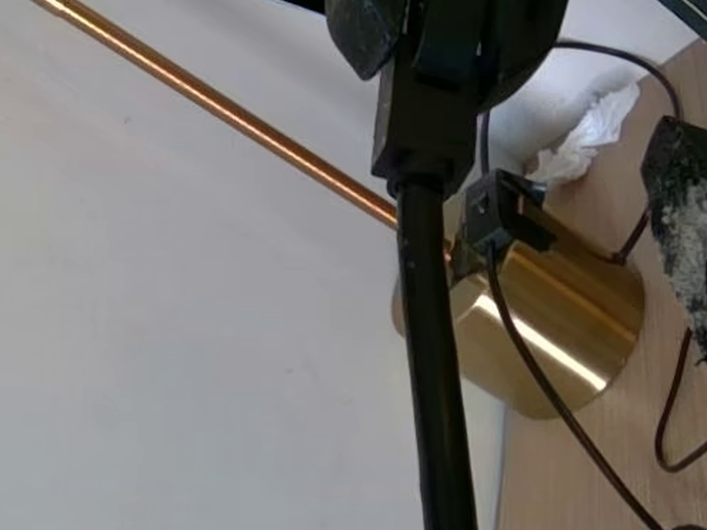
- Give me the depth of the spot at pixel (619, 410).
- Approx. 57.1 cm
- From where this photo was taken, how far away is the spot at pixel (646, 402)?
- Approx. 55.7 cm
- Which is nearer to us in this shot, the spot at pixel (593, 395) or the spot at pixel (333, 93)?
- The spot at pixel (593, 395)
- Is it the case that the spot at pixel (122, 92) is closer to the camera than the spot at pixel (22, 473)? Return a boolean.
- False
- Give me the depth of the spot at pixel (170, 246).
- Approx. 53.9 cm
